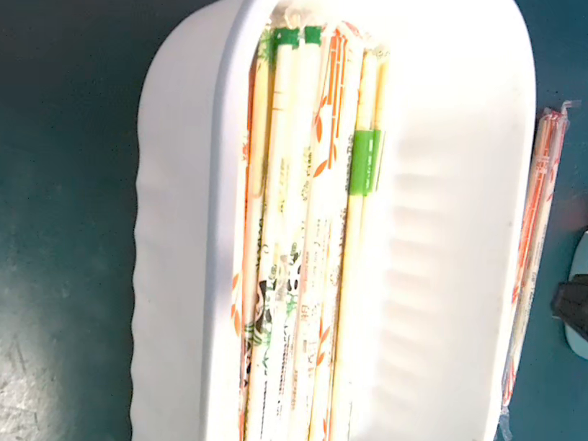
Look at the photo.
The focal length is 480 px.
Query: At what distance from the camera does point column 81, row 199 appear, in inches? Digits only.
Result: 5.7
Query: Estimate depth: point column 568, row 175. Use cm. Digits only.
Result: 43.7
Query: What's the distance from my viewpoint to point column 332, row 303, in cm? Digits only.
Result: 21.6
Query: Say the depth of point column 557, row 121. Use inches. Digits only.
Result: 15.2
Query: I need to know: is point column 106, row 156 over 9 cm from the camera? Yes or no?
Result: yes
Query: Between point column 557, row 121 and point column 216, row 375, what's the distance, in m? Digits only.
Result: 0.355
